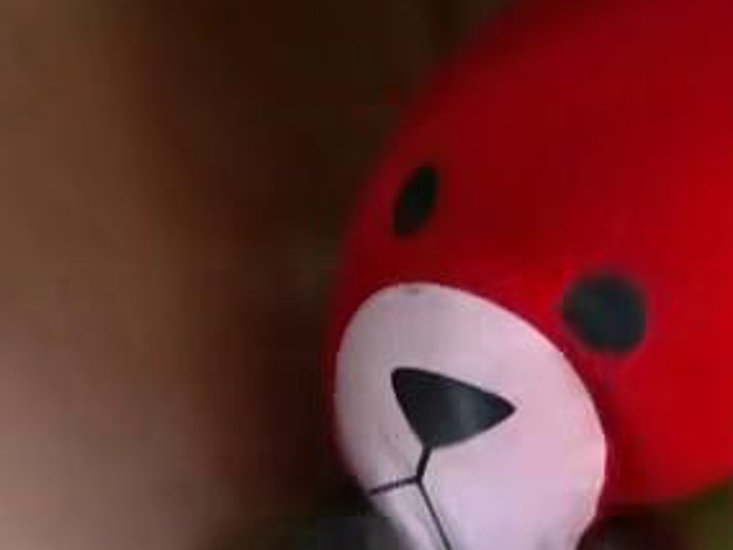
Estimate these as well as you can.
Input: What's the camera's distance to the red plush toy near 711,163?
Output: 7.4 cm.
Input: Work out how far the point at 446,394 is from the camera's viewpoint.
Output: 7.4 cm.
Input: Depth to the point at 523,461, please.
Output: 7.5 cm.
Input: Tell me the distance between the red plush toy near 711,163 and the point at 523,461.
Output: 2.6 cm.
